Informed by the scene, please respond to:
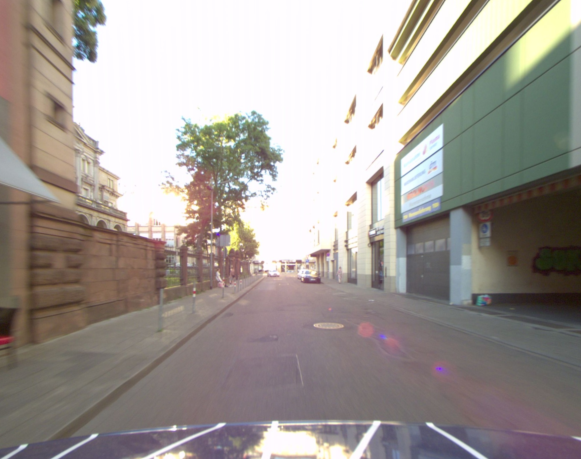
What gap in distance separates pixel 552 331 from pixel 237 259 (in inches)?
1230

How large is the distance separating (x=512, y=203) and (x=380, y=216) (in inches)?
461

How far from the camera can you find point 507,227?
1271 centimetres

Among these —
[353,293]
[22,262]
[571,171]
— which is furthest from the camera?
[353,293]

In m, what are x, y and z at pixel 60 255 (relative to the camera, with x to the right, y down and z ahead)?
(-4.81, 0.55, 6.03)

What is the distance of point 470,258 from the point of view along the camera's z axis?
12203mm

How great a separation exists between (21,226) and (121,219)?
37.1 metres

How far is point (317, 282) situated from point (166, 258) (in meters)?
24.4

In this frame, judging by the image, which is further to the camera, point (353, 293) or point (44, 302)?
point (353, 293)

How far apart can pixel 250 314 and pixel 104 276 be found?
5.16m

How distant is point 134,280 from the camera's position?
9.35 m

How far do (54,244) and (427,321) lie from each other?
34.5ft

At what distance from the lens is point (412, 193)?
1683cm

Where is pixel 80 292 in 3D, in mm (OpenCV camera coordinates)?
(-4976, 1490, 6713)

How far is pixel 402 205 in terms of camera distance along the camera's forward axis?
18.2 meters

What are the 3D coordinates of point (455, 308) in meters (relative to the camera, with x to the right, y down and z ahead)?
(6.37, 3.12, 11.68)

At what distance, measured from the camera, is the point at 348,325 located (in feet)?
28.9

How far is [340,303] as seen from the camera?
14011 mm

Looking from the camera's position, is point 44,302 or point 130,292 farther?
point 130,292

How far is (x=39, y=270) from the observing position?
5.37 meters

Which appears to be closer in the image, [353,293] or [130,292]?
[130,292]

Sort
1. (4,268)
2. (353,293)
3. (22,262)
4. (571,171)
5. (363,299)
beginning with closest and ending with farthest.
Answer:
(4,268)
(22,262)
(571,171)
(363,299)
(353,293)

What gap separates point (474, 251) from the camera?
41.2 ft
